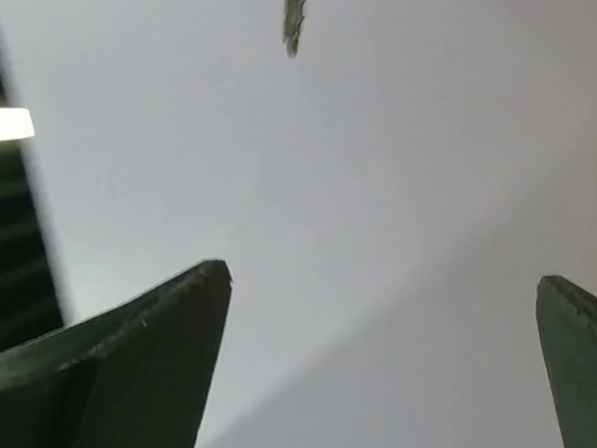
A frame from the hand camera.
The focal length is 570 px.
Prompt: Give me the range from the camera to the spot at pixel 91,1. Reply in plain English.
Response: Around 747 millimetres.

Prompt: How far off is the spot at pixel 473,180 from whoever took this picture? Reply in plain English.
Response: It's 637 millimetres away.

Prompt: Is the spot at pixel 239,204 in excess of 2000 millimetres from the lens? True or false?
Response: False

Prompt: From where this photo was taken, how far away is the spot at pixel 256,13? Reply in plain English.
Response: Roughly 680 millimetres.

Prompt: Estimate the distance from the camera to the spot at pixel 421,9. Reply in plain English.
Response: 615 millimetres, roughly.

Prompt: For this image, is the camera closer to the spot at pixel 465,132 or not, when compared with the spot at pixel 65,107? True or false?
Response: True

